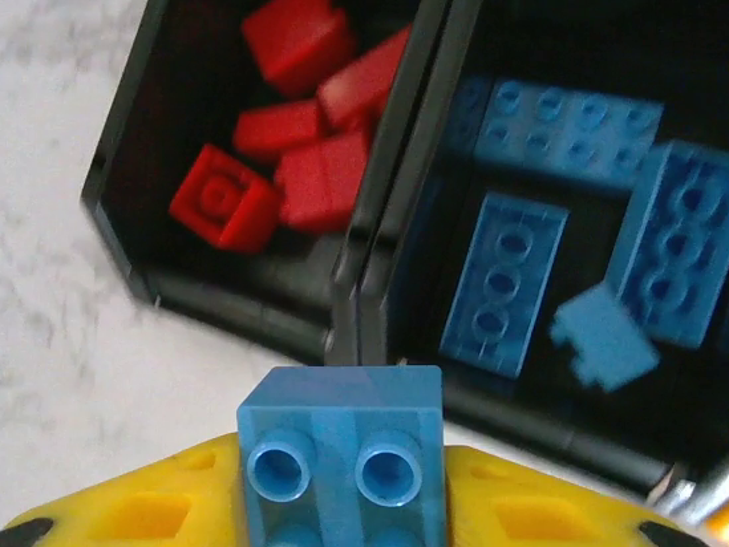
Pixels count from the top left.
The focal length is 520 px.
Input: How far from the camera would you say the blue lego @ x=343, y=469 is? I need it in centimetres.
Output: 7.7
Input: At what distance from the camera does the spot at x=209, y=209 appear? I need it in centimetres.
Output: 22.5
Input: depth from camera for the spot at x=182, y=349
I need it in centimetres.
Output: 27.0
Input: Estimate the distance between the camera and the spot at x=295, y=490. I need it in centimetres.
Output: 7.6
